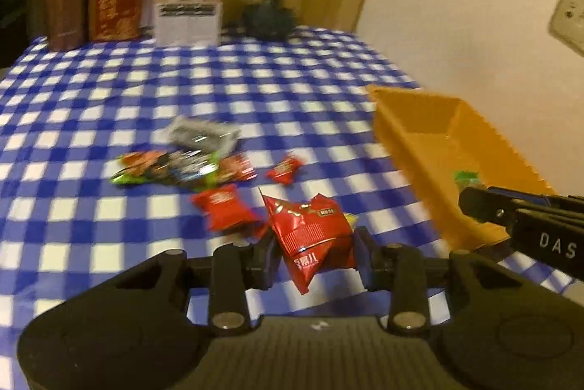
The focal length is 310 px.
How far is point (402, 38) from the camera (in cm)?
68.0
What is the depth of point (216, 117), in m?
0.39
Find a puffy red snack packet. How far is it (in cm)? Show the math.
Pixel: (282, 173)
Endpoints: (277, 182), (295, 155)
Size in the image = sqrt((295 - 277)**2 + (182 - 155)**2) = 32 px
Real size ~ 3.5 cm
Depth = focal length * real size / size in the image = 310 * 3.5 / 32 = 33.9 cm
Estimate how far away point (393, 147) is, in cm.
39.0
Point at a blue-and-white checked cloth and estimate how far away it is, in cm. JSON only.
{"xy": [70, 112], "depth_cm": 32.4}
